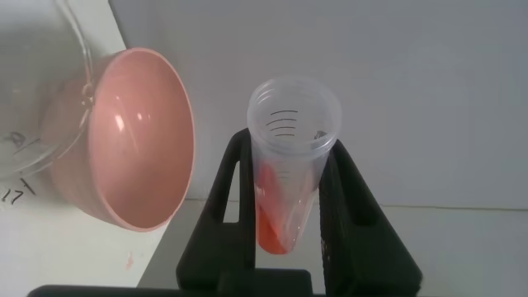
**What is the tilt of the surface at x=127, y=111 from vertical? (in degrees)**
61

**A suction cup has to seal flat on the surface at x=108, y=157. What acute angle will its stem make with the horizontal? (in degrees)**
80

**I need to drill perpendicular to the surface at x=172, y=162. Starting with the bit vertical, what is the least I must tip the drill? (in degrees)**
70

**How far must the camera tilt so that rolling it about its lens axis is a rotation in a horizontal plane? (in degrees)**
80

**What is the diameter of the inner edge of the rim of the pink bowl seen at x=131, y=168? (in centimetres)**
13.6

